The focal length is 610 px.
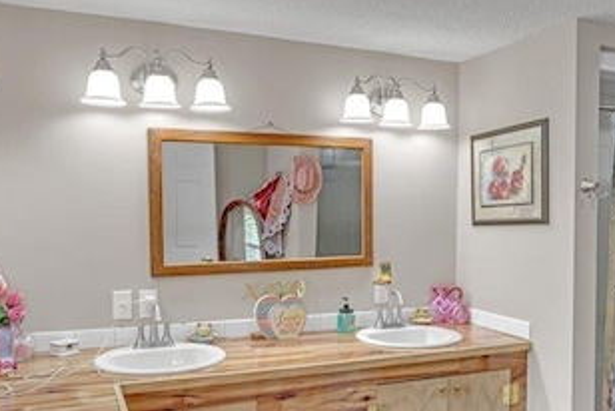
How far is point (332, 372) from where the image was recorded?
241 centimetres

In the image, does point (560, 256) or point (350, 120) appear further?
point (350, 120)

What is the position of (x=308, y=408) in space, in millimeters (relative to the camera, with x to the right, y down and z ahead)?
(10, 797, 2383)

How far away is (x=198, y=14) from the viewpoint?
263cm

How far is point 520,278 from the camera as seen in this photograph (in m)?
2.77

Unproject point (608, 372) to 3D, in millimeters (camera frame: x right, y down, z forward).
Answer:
(1344, 745, 2582)

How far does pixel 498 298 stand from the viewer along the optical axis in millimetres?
2934

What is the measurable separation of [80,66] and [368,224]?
4.86 ft

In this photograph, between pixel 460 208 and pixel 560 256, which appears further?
pixel 460 208

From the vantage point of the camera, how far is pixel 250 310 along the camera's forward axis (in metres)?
2.92

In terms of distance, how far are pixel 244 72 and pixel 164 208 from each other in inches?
28.6

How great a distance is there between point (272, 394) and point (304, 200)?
39.9 inches

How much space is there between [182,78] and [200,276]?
892 mm

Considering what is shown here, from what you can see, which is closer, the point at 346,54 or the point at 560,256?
the point at 560,256

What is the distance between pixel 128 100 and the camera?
276cm

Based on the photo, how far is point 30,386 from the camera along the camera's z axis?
7.11ft

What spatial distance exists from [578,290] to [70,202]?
7.10 ft

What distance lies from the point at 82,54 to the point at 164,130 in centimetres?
44

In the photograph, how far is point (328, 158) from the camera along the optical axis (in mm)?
3054

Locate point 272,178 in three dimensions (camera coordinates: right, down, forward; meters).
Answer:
(-0.16, -0.13, 2.97)

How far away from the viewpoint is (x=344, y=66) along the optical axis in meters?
3.08
